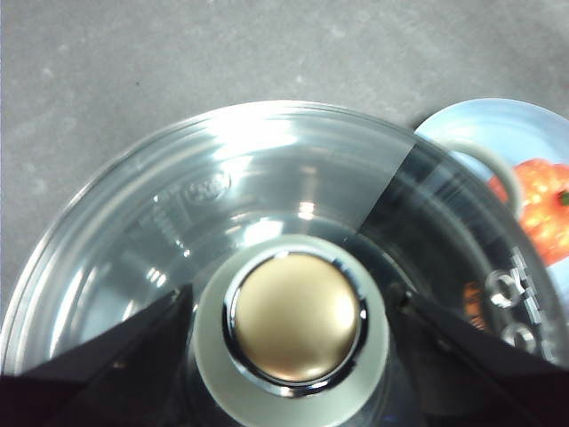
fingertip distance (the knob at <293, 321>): 0.9 centimetres.
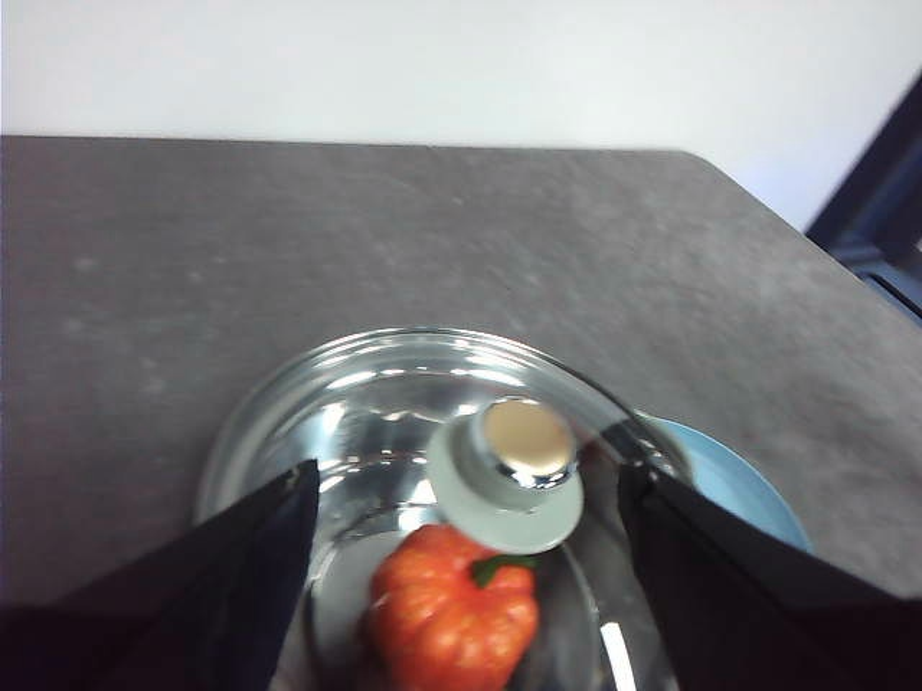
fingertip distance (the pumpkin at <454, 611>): 17.4 centimetres.
